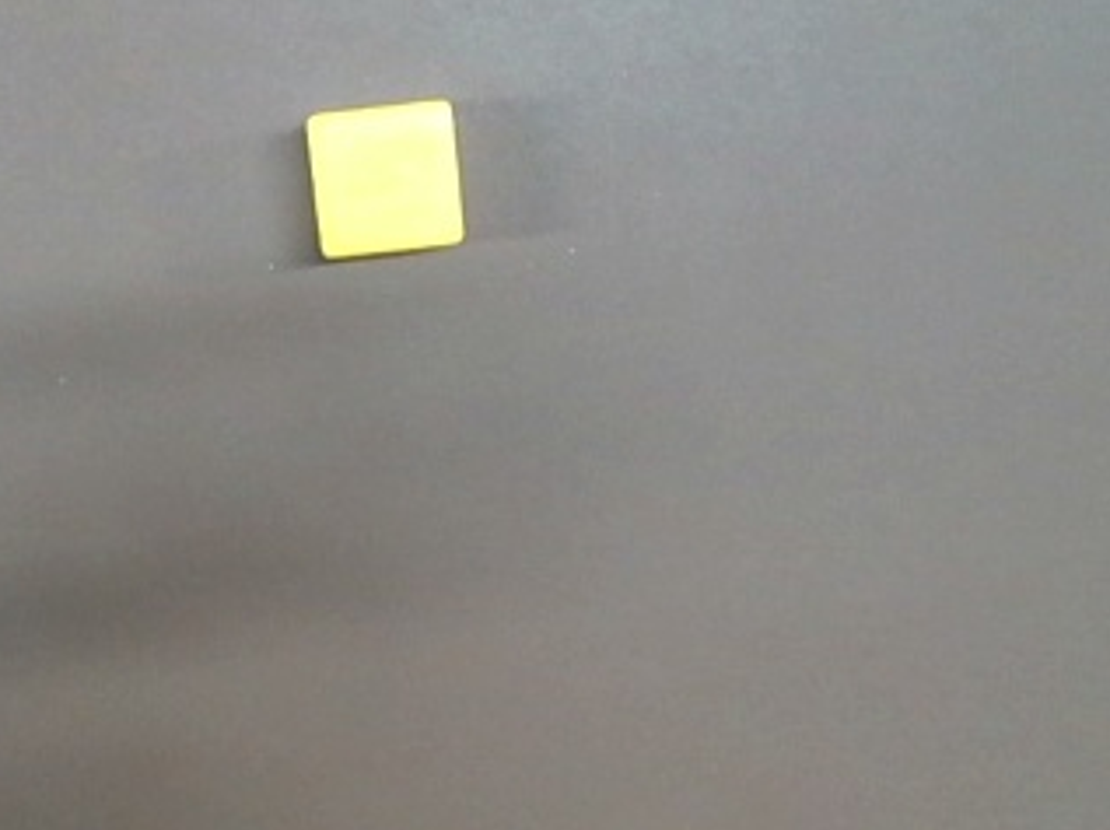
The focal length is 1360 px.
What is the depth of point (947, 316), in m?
0.515
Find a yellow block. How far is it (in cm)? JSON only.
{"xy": [390, 180], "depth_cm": 47.3}
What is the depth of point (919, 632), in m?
0.544
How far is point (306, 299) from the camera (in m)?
0.520
